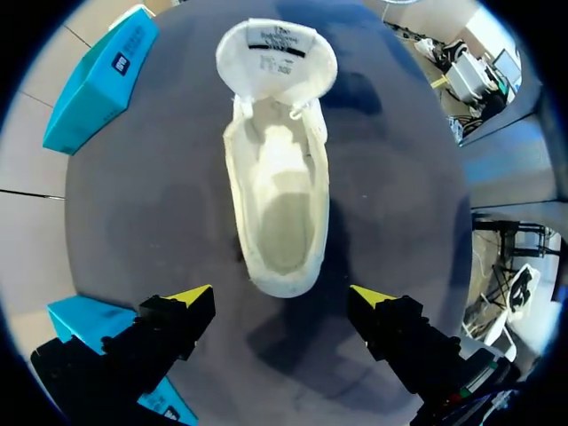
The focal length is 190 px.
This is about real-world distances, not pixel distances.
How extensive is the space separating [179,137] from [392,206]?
325 mm

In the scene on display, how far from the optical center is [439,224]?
0.219 meters

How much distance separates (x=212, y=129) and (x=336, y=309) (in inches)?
11.97

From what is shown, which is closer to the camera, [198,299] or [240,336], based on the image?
[198,299]

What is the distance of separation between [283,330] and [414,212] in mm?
248

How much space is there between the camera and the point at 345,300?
22.3 centimetres

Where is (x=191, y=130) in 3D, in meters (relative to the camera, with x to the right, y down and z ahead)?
(-0.137, -0.129, 0.236)

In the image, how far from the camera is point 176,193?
23.5cm

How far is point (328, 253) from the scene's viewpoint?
226mm

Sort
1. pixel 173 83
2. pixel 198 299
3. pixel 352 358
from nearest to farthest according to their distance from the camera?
1. pixel 198 299
2. pixel 352 358
3. pixel 173 83

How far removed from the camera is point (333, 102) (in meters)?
0.229

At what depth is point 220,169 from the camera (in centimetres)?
23.3

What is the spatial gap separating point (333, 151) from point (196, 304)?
225mm

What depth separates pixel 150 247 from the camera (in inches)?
9.26

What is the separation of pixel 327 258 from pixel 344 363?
0.611ft

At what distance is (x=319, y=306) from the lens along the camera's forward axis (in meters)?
0.224

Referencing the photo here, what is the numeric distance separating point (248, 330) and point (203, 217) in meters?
0.168

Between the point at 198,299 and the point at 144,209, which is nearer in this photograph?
the point at 198,299

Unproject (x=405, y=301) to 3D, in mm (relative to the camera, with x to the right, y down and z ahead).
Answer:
(56, 38, 66)

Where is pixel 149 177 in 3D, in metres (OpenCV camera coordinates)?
(-0.210, -0.063, 0.238)

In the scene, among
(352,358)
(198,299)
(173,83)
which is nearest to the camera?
(198,299)

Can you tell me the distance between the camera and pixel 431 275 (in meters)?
0.217

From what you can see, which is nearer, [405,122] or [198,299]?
[198,299]
